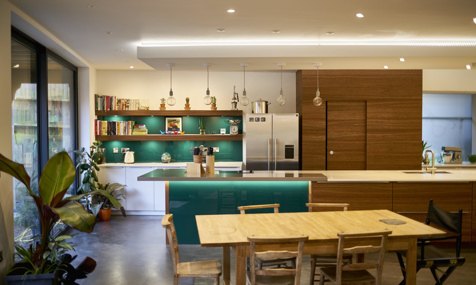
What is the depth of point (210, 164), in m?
5.16
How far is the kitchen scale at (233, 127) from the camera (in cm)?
763.7
